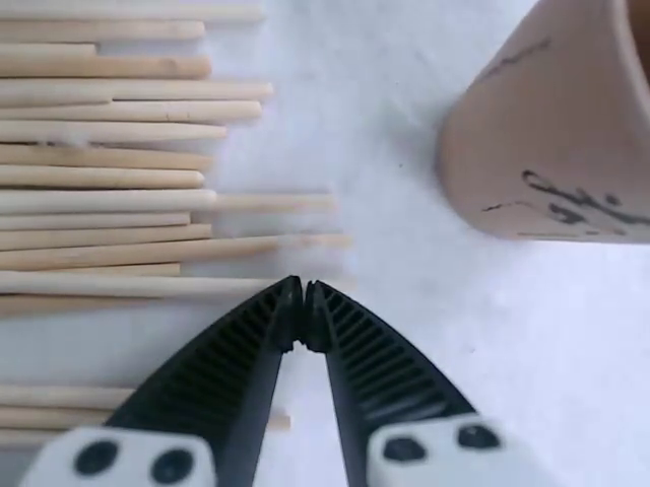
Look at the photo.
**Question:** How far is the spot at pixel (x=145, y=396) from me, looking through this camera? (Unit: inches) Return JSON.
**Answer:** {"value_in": 3.4}

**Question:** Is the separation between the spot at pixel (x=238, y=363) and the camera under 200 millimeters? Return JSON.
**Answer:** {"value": true}

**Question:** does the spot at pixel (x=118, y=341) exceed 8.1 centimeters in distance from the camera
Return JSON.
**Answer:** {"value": true}

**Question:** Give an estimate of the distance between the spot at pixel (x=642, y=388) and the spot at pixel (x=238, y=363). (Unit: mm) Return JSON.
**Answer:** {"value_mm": 143}

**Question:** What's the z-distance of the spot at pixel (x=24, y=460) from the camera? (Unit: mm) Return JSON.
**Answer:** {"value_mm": 131}

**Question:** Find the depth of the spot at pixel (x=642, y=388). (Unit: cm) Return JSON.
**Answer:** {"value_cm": 15.7}

